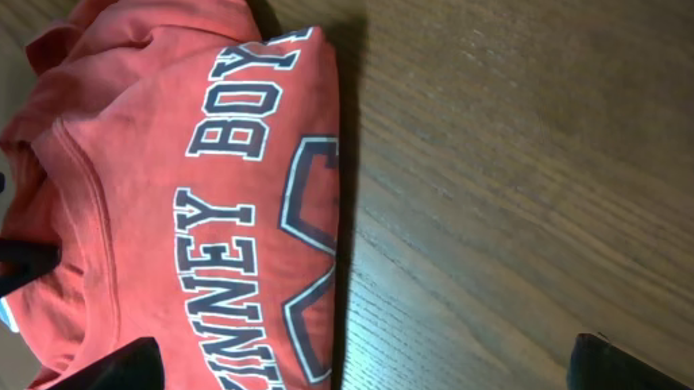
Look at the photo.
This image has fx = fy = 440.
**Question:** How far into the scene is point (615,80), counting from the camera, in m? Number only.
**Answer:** 0.214

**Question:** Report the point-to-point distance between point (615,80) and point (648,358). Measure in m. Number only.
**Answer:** 0.143

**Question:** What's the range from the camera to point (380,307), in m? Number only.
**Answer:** 0.260

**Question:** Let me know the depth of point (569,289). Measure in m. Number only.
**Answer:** 0.226

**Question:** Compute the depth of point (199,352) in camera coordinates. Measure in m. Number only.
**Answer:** 0.246

